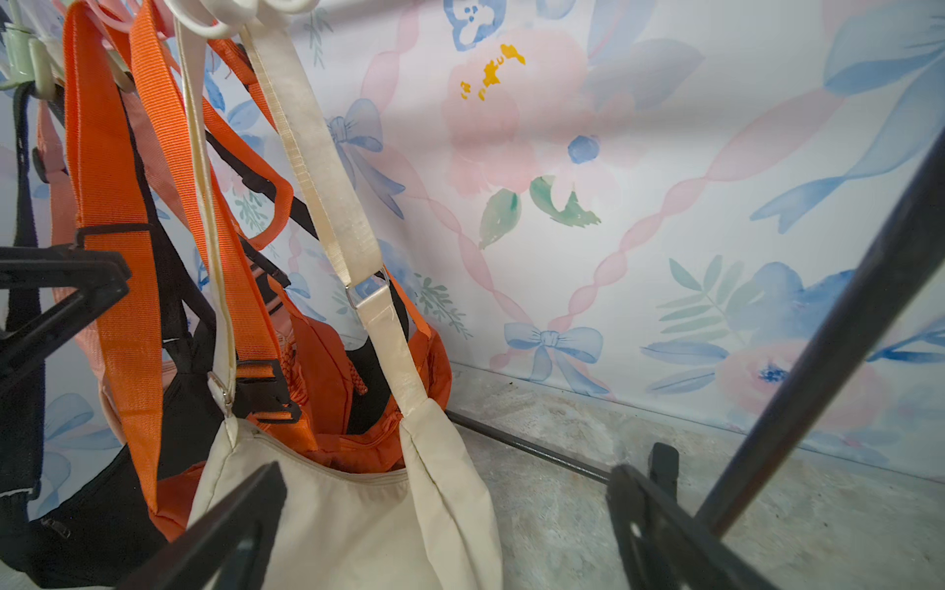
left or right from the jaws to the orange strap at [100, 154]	left
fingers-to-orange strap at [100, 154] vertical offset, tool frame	6.8 centimetres up
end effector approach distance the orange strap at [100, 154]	18.1 centimetres
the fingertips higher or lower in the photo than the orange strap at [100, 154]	lower
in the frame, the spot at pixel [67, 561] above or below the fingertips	below
